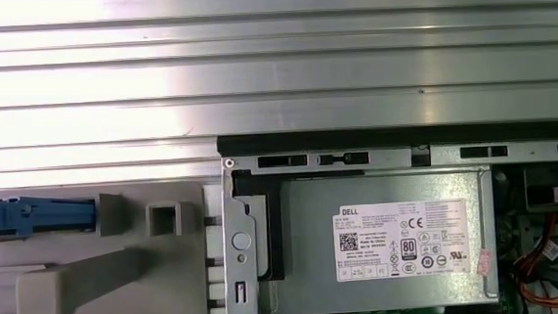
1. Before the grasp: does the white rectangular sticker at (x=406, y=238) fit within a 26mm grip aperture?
no
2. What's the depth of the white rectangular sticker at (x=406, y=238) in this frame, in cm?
22.0cm
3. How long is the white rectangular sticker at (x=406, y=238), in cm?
7.6cm
